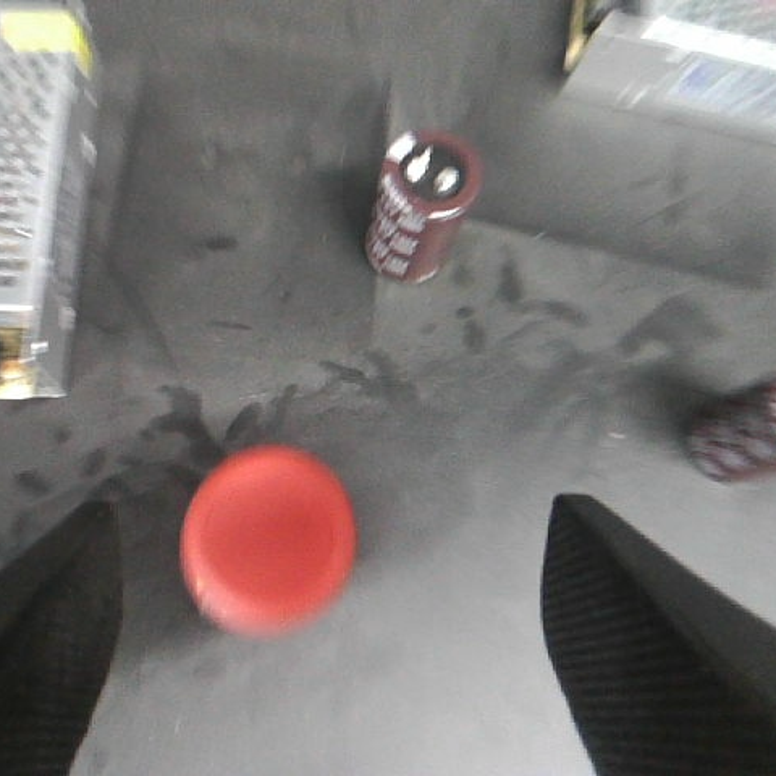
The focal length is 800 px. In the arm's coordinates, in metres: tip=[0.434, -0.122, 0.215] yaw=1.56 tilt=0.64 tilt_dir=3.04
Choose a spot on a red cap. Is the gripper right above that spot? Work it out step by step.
Red cap: at (270, 539)
Where the gripper would land: (313, 553)
Offset right in the image ≈ -0.010 m
Offset up in the image ≈ 0.003 m
Image right, in the arm's axes = (cos(yaw), sin(yaw)) = (cos(1.56), sin(1.56)) = (0.011, 1.000)
Image up, in the arm's axes = (-sin(yaw), cos(yaw)) = (-1.000, 0.011)
Move = offset right × image right + offset up × image up = -0.010 × (0.011, 1.000) + 0.003 × (-1.000, 0.011) = (-0.003, -0.010) m
Target = tip + move = (0.434, -0.122) + (-0.003, -0.010) = (0.431, -0.132) m
Distance to move = √((-0.003)² + (-0.010)²) = 0.010 m
Lined up (within 0.02 m)? 0.010 < 0.02, so yes
